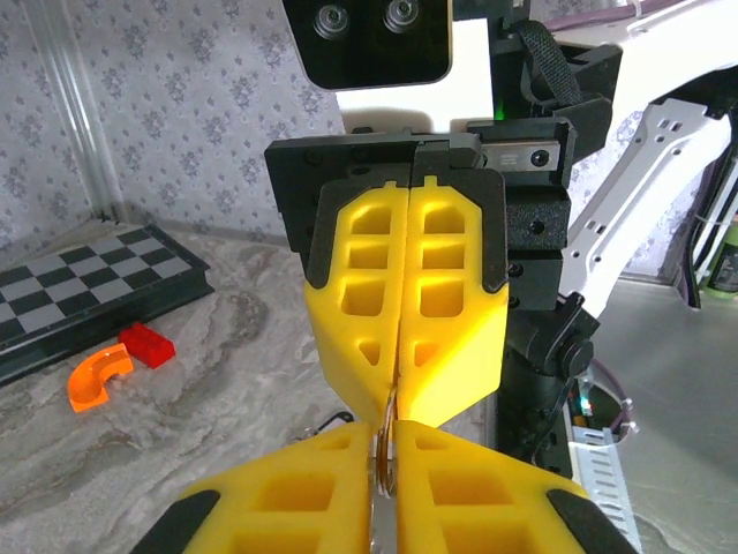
the red block at <144, 343> grip opening - 3.4 centimeters
lens-to-red block at <144, 343> distance - 52.0 centimeters
